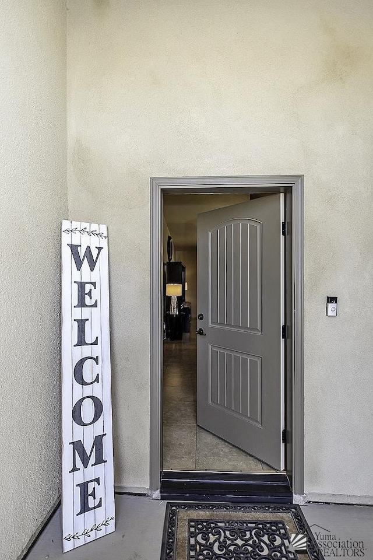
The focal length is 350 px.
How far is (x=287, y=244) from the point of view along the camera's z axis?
8.19ft

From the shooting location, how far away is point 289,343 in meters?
2.44

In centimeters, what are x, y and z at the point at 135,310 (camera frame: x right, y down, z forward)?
(-35, 21, 239)

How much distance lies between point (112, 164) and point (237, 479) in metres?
2.34

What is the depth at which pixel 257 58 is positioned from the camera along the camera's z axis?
2344 millimetres

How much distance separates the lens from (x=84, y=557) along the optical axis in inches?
71.5

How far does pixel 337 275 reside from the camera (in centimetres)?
229

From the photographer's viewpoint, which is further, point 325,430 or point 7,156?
point 325,430

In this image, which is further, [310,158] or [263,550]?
[310,158]

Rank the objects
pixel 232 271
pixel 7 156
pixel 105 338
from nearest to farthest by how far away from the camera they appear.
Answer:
pixel 7 156, pixel 105 338, pixel 232 271

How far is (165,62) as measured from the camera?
2375mm

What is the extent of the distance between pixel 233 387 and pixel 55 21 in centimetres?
293

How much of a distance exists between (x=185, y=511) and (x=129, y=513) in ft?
1.14

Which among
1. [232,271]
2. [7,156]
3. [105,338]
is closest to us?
[7,156]

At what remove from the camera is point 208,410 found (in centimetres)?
324

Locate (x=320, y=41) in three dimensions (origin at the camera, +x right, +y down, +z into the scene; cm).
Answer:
(89, -157, 231)

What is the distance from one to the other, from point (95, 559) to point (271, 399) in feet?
4.82

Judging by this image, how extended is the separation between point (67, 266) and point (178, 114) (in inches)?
49.9

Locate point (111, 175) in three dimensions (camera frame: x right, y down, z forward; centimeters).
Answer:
(-52, -71, 239)

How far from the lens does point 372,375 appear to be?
228 centimetres

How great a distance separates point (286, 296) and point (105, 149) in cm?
164

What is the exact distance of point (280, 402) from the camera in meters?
2.53

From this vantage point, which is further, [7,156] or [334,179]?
[334,179]
